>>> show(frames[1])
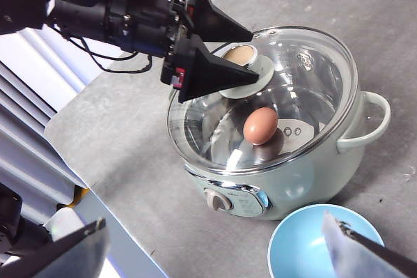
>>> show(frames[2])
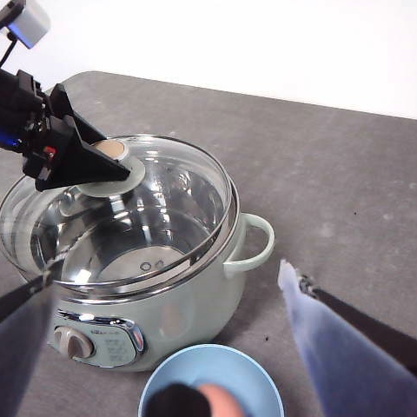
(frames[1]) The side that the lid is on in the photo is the right.
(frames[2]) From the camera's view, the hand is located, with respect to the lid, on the right.
